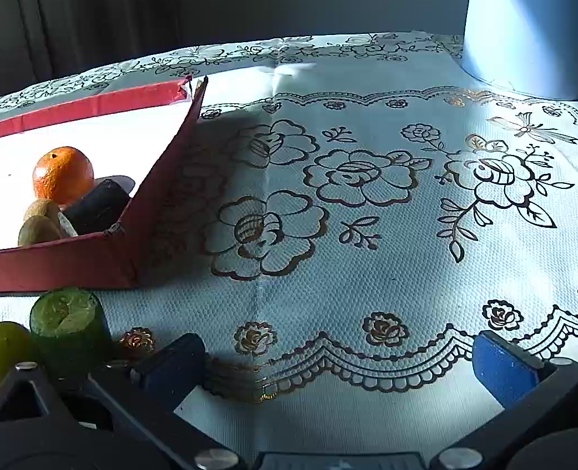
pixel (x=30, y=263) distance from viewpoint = 6.8 inches
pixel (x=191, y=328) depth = 6.7 inches
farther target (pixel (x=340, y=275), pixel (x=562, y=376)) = pixel (x=340, y=275)
